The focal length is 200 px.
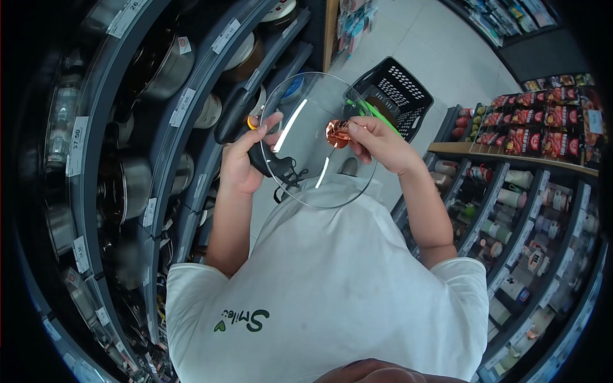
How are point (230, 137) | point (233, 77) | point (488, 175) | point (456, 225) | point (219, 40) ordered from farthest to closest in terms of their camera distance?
point (456, 225) → point (488, 175) → point (233, 77) → point (219, 40) → point (230, 137)

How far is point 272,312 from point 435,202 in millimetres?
314

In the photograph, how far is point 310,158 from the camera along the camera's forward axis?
1.528 m

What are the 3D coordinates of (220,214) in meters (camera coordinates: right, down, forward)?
(-0.162, 0.037, 0.310)

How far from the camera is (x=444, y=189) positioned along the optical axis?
108.8 centimetres

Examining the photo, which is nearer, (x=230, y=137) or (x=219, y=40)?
(x=230, y=137)

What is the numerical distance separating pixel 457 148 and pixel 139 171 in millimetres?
1554

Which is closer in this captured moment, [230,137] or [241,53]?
[230,137]

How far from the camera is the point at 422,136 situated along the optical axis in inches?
53.57

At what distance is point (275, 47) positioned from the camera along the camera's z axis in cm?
57.3

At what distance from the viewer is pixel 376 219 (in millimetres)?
371

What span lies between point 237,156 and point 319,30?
88.3 cm

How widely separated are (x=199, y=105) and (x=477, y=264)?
683 mm

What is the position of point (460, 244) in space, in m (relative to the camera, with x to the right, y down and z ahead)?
(0.716, 0.254, 0.745)

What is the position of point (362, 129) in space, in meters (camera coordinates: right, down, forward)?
(0.071, -0.091, 0.270)

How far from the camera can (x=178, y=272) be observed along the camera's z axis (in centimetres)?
25.4

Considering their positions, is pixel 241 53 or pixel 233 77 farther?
pixel 233 77

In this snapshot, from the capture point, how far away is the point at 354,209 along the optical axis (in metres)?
0.370

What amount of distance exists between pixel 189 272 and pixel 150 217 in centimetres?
32.1

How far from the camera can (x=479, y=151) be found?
2.547 feet

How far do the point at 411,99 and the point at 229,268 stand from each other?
4.198 feet

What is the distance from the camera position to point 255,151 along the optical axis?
0.973 feet

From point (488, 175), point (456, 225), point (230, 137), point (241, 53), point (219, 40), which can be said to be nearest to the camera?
point (230, 137)
